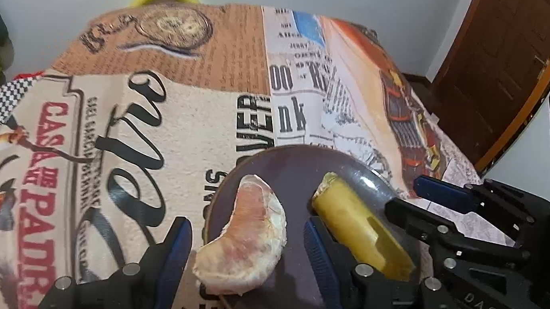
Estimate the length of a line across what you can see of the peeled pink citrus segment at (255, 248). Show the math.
Physical size ≈ 4.5 cm
Endpoints: (222, 228), (278, 262)
Apparent size = √((278 − 222)² + (262 − 228)²) = 66 px
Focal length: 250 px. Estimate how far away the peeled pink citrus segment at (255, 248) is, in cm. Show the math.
Distance from the camera = focal length × physical size / apparent size = 250 × 4.5 / 66 = 17.0 cm
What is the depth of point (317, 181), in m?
0.225
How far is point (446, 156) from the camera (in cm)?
28.4
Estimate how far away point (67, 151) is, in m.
0.205
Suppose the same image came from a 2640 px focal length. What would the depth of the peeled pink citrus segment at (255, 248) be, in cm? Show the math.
Distance from the camera = focal length × physical size / apparent size = 2640 × 4.5 / 66 = 180.0 cm
